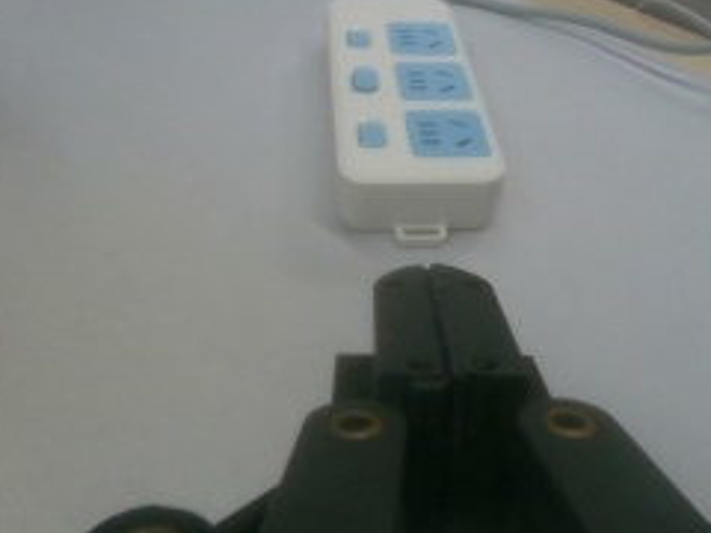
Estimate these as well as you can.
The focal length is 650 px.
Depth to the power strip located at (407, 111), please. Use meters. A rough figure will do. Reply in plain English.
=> Looking through the camera, the power strip located at (407, 111) is about 0.29 m away.
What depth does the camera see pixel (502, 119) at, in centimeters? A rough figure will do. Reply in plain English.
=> Seen from the camera, pixel (502, 119) lies at a depth of 34 cm.
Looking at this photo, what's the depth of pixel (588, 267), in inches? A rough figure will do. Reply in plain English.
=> Pixel (588, 267) is at a depth of 11 in.
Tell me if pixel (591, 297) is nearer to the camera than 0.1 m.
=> no
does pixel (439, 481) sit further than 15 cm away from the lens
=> no
